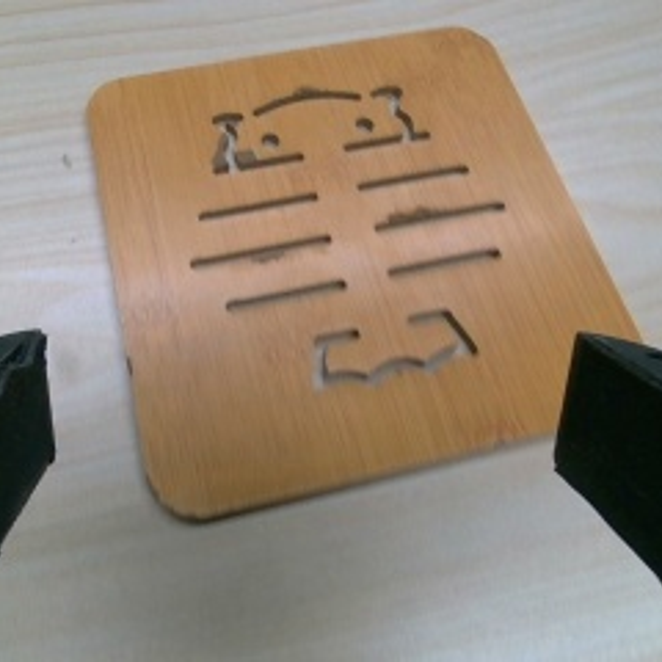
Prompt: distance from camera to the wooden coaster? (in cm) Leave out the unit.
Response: 17.5

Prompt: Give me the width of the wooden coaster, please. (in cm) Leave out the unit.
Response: 14.2

